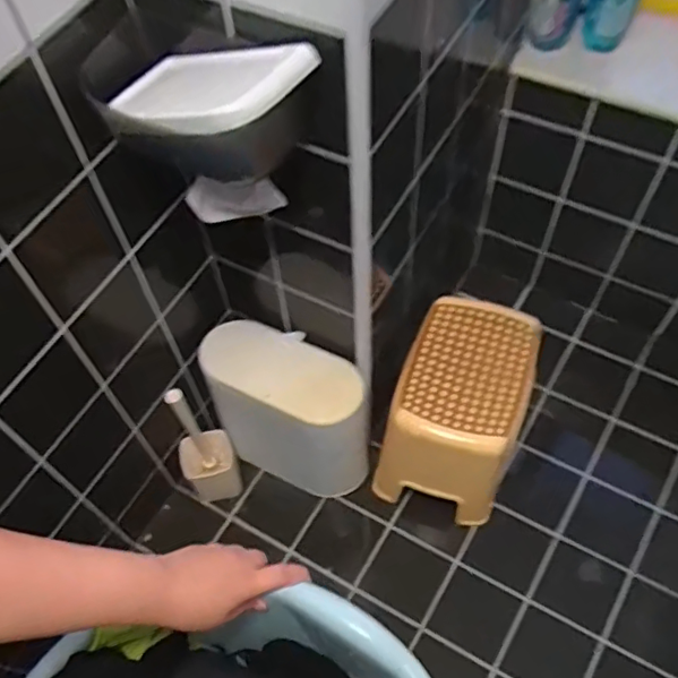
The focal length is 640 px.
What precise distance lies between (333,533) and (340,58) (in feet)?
3.485

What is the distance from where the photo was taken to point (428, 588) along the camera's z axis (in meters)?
1.206

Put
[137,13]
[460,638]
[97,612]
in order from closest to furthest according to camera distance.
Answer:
[97,612] < [137,13] < [460,638]

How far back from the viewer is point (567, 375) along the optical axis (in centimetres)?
152.1

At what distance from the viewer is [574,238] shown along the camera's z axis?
56.94 inches

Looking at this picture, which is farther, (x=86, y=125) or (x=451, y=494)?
(x=451, y=494)

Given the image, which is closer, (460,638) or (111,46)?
(111,46)

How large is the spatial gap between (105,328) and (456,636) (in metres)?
0.843

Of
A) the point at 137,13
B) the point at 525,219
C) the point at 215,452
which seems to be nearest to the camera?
the point at 137,13

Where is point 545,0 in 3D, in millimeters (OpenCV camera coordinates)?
(338, -543, 1197)

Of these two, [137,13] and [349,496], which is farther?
[349,496]

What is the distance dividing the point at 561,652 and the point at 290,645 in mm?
692

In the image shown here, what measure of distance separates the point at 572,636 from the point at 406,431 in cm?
50.7

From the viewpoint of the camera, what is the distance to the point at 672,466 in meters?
1.334

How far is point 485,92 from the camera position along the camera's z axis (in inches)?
45.96

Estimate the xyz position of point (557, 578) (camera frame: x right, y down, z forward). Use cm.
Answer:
(42.6, 47.3, 120.3)

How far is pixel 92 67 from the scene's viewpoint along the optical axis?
0.753m

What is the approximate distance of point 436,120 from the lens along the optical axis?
3.239ft

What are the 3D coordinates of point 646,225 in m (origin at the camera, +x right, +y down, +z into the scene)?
(0.593, -0.203, 1.323)

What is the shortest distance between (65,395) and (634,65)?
1.138 meters

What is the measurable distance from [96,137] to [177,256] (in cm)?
32.8

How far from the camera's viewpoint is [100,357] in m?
1.077

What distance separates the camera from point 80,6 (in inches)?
30.56
